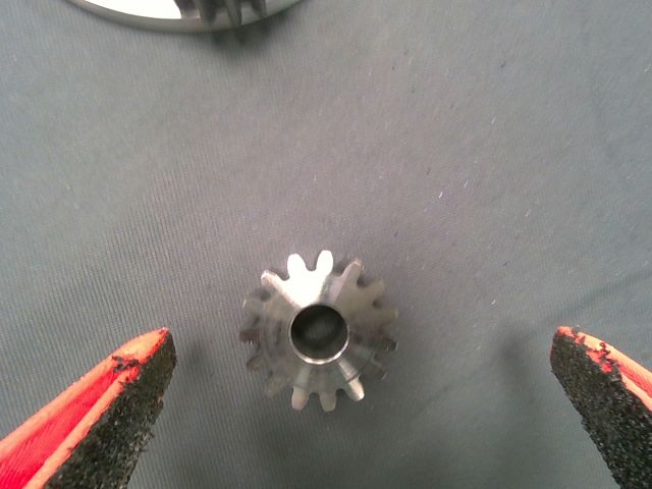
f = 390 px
The distance between the lens and the smaller gear at (318, 332) is 113 mm.
The distance between the lens and pixel (473, 454) is 128 mm.
The distance between the lens and pixel (197, 251) is 119 mm.
The distance between the lens and pixel (410, 67) is 123 mm.
The distance between the lens and pixel (514, 237) is 127 mm.
The distance between the lens and pixel (119, 425) is 72 mm.
